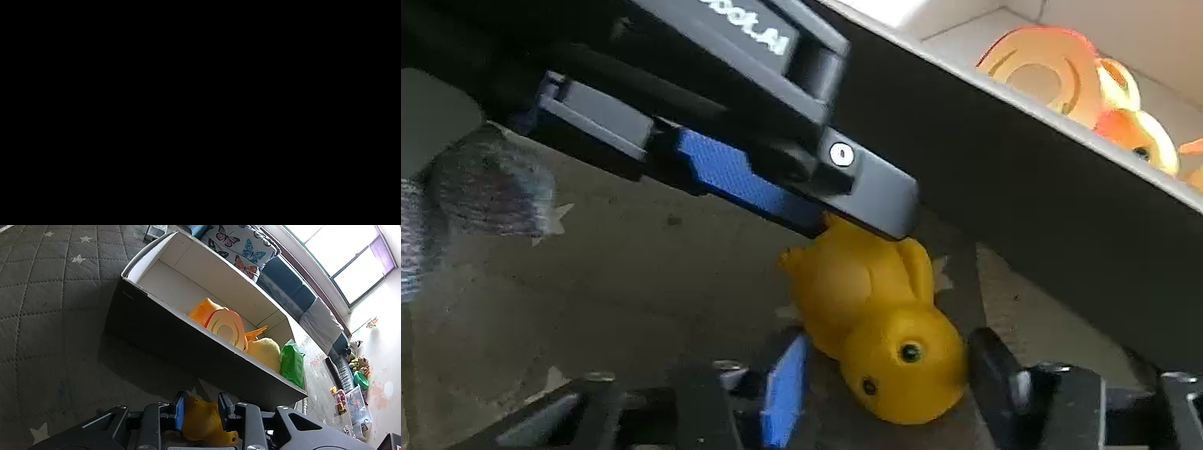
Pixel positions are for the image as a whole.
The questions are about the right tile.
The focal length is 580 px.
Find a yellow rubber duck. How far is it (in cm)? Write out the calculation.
Pixel: (882, 322)
Edge pixels: (851, 393), (962, 337)
Apparent span = √((962 - 851)² + (393 - 337)²) = 124 px
Real span ≈ 3.0 cm
Depth = focal length · real span / apparent span = 580 · 3.0 / 124 = 14.0 cm
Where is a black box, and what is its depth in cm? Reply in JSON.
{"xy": [1121, 255], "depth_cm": 17.6}
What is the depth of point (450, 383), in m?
0.156
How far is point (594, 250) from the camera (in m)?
0.209
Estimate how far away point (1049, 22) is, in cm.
36.2
